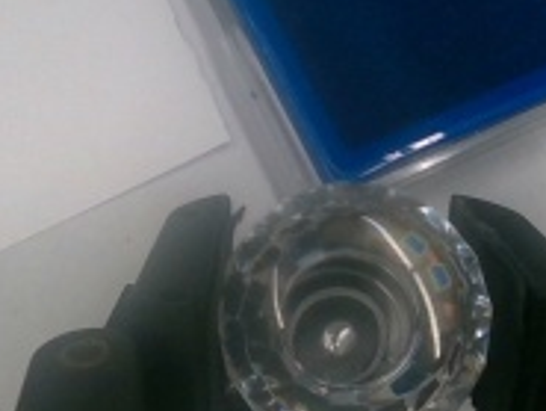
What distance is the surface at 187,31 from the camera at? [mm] 168 millimetres
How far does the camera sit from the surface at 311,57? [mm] 151 millimetres
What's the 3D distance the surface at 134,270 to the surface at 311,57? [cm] 6.4 centimetres
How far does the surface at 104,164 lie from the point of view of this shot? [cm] 15.7 centimetres
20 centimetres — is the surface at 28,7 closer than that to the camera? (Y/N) Y
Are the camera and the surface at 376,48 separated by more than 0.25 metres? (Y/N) N
